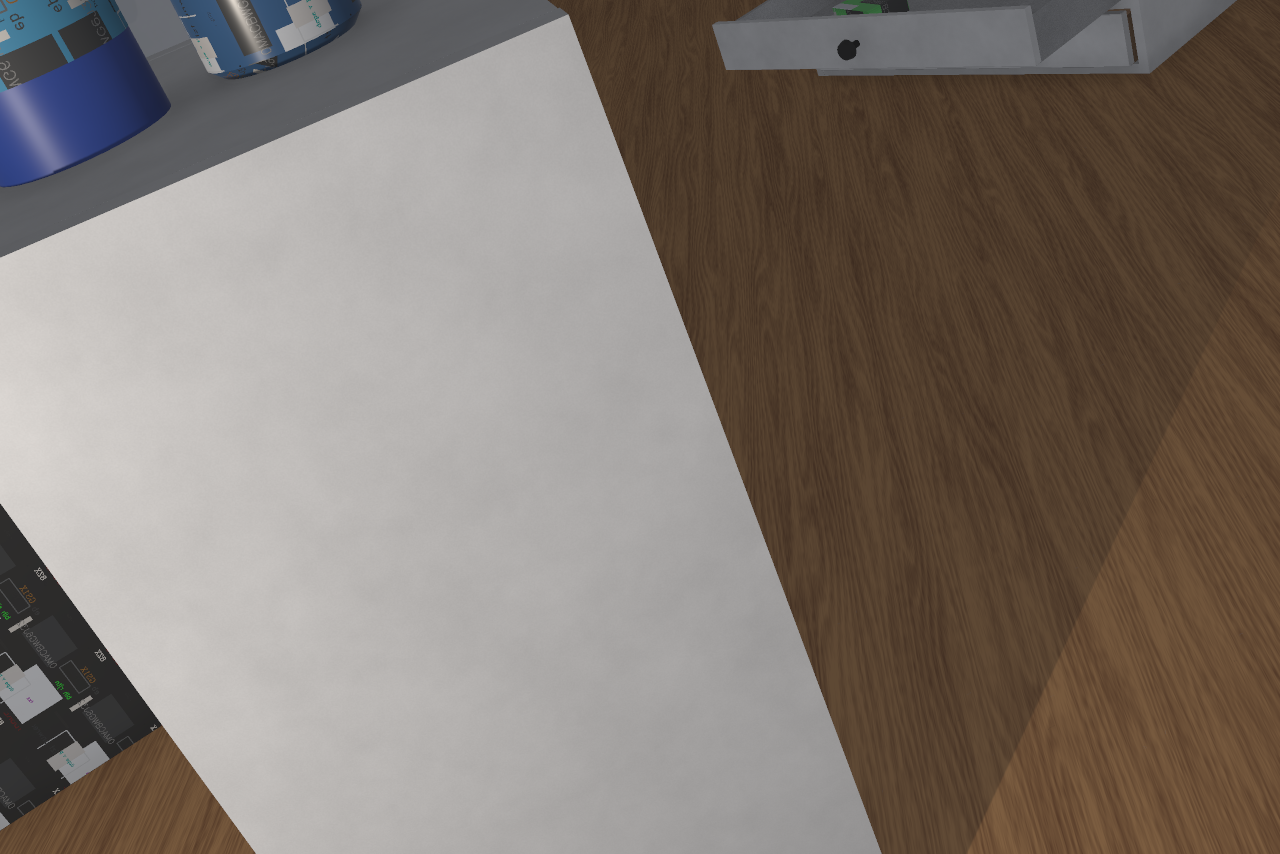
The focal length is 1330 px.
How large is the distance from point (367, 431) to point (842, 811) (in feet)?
1.153

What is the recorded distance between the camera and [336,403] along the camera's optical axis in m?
0.553

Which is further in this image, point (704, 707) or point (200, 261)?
point (704, 707)

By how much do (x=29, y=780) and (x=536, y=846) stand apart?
2.445 ft

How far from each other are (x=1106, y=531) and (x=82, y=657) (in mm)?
903

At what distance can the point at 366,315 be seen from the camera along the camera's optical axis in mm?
540

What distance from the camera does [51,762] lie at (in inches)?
48.24

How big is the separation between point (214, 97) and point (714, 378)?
0.900 m

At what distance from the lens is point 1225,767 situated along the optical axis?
0.833 m

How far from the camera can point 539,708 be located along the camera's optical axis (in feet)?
2.124

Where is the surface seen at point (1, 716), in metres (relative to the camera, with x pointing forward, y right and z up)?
(1.190, -0.573, -0.260)

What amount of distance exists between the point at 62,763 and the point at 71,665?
9.9cm

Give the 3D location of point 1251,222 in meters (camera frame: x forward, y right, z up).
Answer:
(1.354, 0.624, 0.209)

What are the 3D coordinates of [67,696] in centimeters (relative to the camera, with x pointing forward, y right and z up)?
(121.5, -52.5, -24.7)

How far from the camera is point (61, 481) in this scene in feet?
1.765

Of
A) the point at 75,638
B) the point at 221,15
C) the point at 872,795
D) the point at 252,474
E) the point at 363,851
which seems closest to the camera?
the point at 252,474

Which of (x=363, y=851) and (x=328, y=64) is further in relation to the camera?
(x=363, y=851)

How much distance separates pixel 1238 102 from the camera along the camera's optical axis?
1.587 m

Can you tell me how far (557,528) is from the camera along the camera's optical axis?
606 millimetres

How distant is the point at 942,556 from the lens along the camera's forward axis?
42.90 inches

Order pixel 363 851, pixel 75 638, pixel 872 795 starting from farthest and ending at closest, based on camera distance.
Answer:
1. pixel 75 638
2. pixel 872 795
3. pixel 363 851

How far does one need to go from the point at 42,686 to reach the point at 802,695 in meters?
0.816

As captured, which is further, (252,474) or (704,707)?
(704,707)
